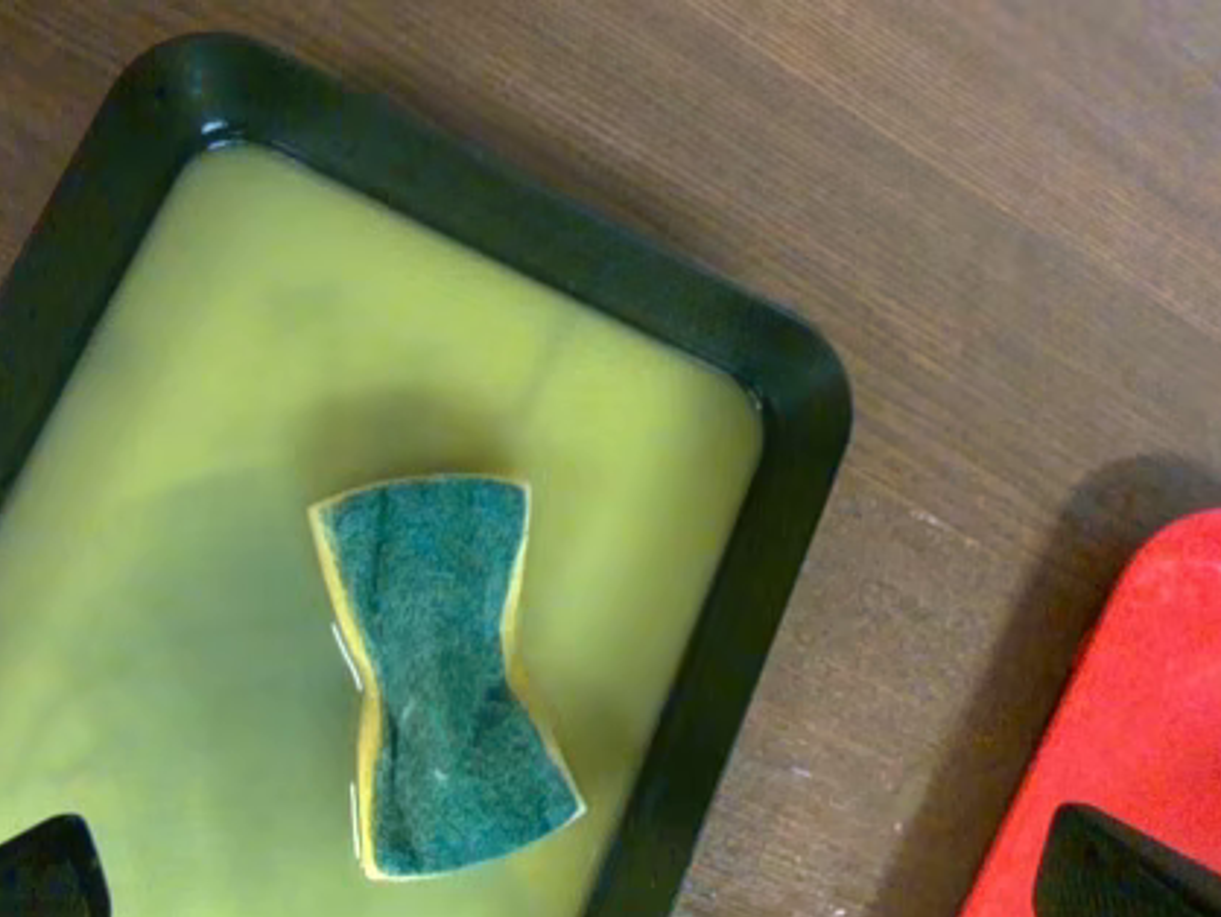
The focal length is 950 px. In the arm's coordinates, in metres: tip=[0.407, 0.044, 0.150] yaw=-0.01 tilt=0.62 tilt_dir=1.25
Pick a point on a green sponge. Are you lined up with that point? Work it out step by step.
Green sponge: at (462, 775)
Where the gripper would land if it went straight down: (454, 740)
Error right in the picture ≈ 0.002 m
Error up in the picture ≈ -0.008 m
Picture right, in the arm's axes = (cos(yaw), sin(yaw)) = (cos(-0.01), sin(-0.01)) = (1.000, -0.010)
Picture up, in the arm's axes = (-sin(yaw), cos(yaw)) = (0.010, 1.000)
Move = error right × picture right + error up × picture up = 0.002 × (1.000, -0.010) + (-0.008) × (0.010, 1.000) = (0.002, -0.008) m
Target = tip + move = (0.407, 0.044) + (0.002, -0.008) = (0.409, 0.036) m
Distance to move = √(0.002² + (-0.008)²) = 0.008 m
Lined up (within 0.02 m)? 0.008 < 0.02, so yes
